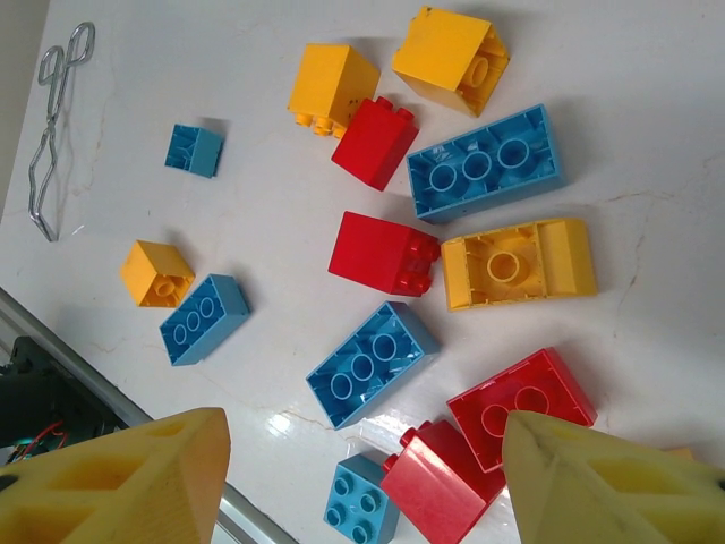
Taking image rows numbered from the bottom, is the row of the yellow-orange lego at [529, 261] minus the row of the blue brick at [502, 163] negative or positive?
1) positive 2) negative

2

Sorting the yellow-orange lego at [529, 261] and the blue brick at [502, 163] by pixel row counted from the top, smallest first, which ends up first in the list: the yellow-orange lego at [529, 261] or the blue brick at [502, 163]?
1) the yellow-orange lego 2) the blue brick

2

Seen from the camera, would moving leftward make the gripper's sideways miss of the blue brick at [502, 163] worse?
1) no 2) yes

2

